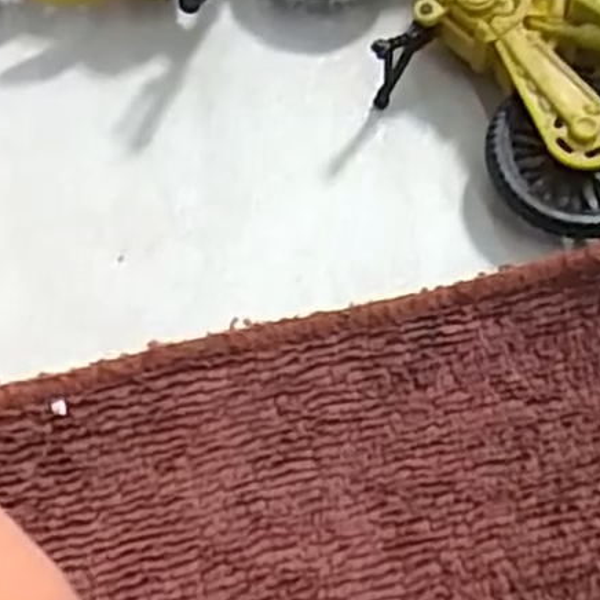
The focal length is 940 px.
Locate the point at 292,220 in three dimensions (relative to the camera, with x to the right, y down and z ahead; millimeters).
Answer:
(-2, -17, 202)

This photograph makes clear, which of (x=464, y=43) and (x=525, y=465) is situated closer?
(x=525, y=465)

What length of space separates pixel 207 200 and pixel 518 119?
0.069 m

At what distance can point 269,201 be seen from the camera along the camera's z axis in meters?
0.204

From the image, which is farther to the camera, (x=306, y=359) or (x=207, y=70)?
(x=207, y=70)

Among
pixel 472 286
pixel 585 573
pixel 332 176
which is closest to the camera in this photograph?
pixel 585 573

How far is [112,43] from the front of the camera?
0.226 m

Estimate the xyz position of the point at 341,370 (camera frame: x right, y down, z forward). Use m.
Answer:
(0.008, 0.014, 0.181)

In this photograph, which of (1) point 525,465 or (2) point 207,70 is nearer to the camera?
(1) point 525,465

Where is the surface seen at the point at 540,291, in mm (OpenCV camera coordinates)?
(47, -2, 184)

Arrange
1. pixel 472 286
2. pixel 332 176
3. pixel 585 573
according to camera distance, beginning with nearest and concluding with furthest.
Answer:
pixel 585 573, pixel 472 286, pixel 332 176

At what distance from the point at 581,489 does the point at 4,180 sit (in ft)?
0.450

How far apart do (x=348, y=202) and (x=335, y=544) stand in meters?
0.074

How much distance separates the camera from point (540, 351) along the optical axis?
18.2 centimetres

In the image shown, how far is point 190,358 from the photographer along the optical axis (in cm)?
18.1

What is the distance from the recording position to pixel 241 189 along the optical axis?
205 mm

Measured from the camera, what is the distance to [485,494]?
0.170 m

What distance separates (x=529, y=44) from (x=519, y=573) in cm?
10.9

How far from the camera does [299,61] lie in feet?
0.735

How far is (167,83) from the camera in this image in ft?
0.721

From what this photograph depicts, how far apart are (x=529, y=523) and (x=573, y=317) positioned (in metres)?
0.041

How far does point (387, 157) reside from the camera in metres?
0.209

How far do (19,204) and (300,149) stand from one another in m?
0.062
